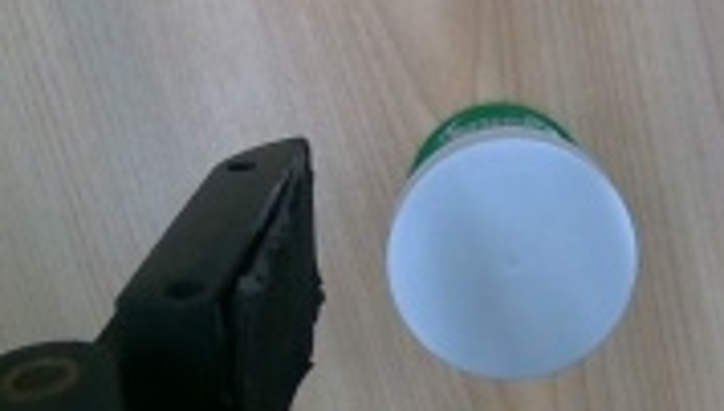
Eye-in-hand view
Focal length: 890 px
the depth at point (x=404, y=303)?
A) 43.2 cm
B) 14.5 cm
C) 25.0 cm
B)

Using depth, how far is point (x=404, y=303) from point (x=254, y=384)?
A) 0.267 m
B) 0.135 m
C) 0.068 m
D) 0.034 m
C)

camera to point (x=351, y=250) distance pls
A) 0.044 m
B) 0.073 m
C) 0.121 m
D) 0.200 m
D)

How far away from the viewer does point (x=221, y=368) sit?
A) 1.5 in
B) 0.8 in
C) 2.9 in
C)

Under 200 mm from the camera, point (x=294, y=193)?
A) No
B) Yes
B)

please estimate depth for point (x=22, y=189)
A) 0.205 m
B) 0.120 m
A)

